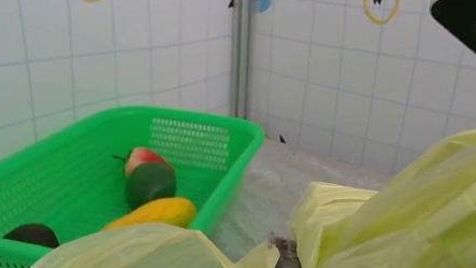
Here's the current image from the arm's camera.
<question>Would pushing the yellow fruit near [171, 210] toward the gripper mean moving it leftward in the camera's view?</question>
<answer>no</answer>
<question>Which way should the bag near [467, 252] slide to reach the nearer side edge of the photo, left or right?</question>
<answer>right</answer>
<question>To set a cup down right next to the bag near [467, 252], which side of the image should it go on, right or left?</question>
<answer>right</answer>
